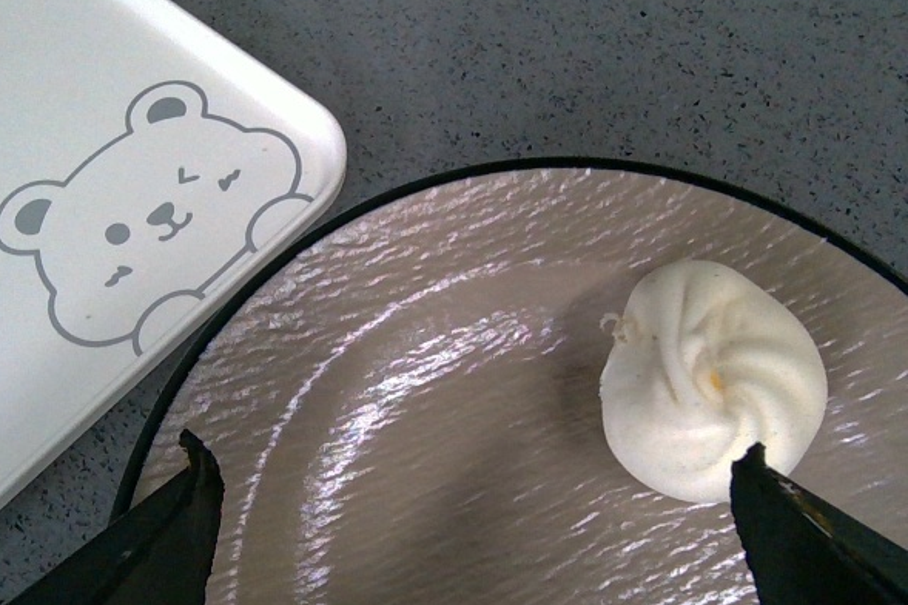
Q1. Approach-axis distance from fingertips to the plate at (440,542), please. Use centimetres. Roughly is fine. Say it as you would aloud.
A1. four centimetres

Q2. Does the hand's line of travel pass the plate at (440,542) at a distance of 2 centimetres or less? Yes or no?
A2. no

